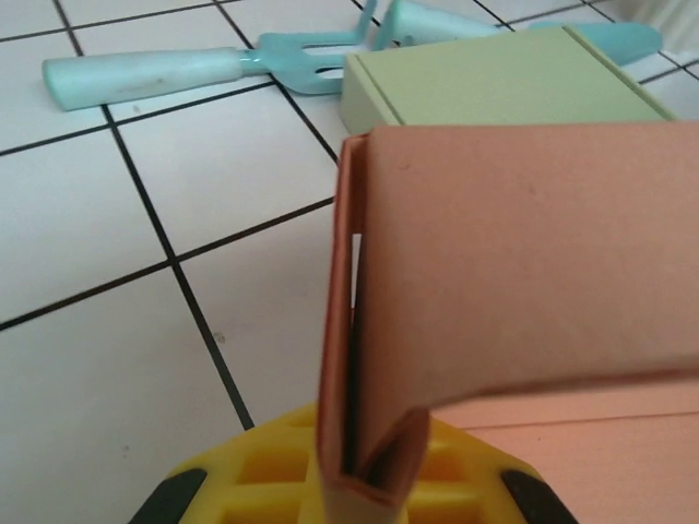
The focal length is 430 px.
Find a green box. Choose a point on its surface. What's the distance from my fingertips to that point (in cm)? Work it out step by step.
Where the fingertips would meet: pixel (353, 421), depth ≈ 9.4 cm
Green box: pixel (535, 75), depth ≈ 23.2 cm
Forward = object depth - fingertip depth = 23.2 - 9.4 = 13.8 cm
Right of the fingertips ≈ 10.1 cm
Down from the fingertips ≈ -13.6 cm
Distance = sqrt(forward^2 + right^2 + down^2) = sqrt(13.8^2 + 10.1^2 + (-13.6)^2) = 21.8 cm
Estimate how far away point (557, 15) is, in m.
0.36
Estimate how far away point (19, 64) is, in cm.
25.4
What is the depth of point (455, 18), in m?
0.28
